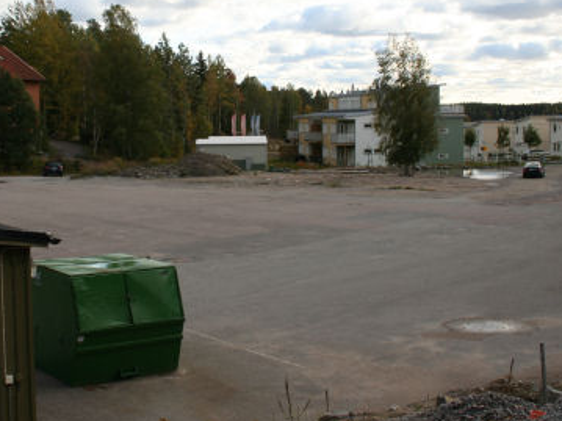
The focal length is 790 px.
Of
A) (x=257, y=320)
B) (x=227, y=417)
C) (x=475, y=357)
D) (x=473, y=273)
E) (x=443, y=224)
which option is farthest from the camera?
(x=443, y=224)

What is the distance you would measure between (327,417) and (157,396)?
2.59m

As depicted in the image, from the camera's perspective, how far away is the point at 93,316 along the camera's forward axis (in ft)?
36.6

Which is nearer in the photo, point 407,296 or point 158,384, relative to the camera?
point 158,384

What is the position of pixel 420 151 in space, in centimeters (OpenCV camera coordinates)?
(1204, -525, 7041)

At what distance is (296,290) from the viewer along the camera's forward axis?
731 inches

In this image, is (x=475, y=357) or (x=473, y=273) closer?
(x=475, y=357)

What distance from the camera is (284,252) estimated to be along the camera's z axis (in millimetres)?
24213

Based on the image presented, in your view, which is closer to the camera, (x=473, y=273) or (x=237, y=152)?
(x=473, y=273)

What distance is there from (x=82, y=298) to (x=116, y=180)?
47095 millimetres

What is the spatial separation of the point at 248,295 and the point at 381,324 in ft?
12.6

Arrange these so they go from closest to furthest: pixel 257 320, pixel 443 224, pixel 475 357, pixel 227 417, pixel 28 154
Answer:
pixel 227 417, pixel 475 357, pixel 257 320, pixel 443 224, pixel 28 154

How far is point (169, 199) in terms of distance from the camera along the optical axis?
40854 millimetres

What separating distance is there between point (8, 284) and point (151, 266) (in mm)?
3576

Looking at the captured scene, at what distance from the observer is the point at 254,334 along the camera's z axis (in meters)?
14.6

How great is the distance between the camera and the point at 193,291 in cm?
1848

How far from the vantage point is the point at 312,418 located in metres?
10.5

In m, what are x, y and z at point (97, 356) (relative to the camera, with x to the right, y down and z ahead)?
(-2.62, 2.08, 11.23)

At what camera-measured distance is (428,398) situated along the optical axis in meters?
11.2

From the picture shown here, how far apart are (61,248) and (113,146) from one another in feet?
180

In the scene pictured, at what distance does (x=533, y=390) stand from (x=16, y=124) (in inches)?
2474

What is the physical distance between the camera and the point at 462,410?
8556 mm

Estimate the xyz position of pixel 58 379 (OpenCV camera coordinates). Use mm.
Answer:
(-3278, 2496, 11539)
